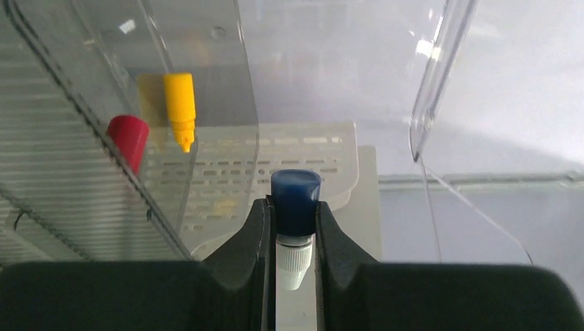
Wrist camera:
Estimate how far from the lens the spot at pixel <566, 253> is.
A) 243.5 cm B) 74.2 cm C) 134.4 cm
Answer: B
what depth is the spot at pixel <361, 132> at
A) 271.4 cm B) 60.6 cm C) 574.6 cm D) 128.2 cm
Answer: B
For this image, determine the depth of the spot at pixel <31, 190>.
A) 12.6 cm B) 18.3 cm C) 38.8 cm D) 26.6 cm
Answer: A
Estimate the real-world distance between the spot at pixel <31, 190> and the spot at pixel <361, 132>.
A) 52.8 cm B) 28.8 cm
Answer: A
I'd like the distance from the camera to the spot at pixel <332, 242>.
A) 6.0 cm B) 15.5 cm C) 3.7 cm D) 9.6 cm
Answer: D
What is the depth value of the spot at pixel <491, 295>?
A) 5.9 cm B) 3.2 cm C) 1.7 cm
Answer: B
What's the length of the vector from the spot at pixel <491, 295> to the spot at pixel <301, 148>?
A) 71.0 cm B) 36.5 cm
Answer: B
